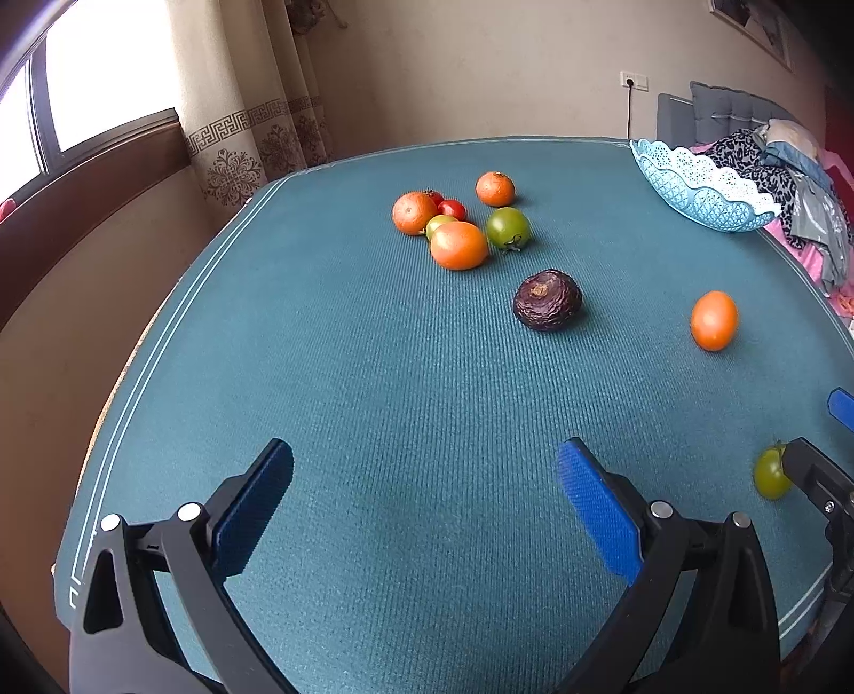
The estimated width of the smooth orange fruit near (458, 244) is 4.0 cm.
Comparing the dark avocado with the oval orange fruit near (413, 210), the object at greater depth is the oval orange fruit.
